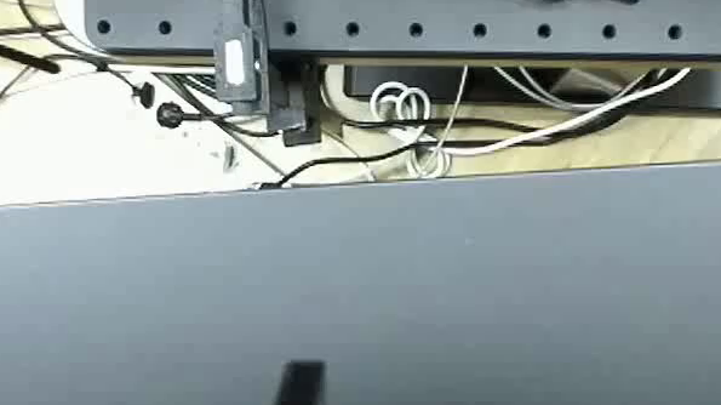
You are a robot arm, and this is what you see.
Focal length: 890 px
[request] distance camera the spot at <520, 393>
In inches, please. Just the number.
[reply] 17.4
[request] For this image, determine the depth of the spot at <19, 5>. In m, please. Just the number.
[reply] 1.525
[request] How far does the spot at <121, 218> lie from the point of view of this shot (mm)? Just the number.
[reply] 464
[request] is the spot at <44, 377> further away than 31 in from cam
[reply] No
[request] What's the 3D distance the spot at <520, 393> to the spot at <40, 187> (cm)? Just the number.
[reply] 124.5
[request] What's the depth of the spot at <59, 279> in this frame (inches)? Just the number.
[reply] 18.4
